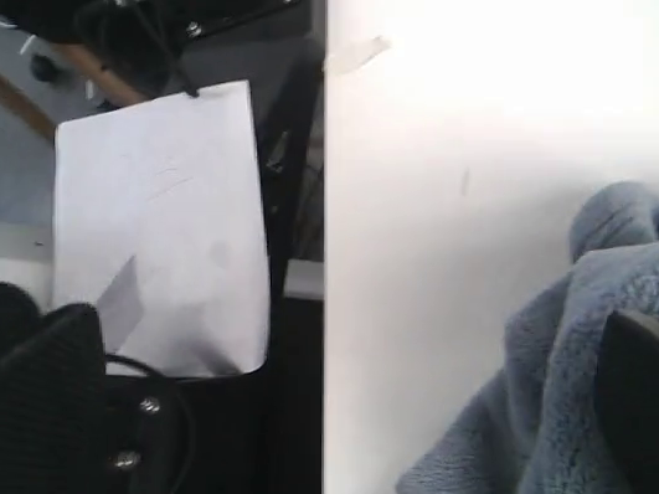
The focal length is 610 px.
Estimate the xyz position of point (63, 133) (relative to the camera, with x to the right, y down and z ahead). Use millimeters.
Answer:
(-213, -92, 496)

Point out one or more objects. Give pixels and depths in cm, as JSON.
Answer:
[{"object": "towel", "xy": [592, 374], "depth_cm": 12.3}]

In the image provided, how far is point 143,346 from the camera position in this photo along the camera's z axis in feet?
1.463

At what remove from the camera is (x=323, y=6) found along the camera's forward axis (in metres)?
0.384

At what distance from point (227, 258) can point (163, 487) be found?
15.7 centimetres

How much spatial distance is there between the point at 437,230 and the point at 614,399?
204 mm

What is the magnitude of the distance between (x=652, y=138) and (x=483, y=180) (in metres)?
0.079

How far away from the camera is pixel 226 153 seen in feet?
1.325

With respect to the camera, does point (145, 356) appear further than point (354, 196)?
Yes

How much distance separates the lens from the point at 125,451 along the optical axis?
31.1 centimetres

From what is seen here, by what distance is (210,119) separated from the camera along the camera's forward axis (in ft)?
1.333

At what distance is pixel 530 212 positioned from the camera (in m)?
0.297

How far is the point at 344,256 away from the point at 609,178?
0.453 feet

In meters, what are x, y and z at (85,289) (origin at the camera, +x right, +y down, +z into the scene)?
(-0.188, 0.032, 0.481)

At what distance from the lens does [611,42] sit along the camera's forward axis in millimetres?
305

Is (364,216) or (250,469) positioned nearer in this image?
(364,216)

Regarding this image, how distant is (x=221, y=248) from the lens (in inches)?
16.47
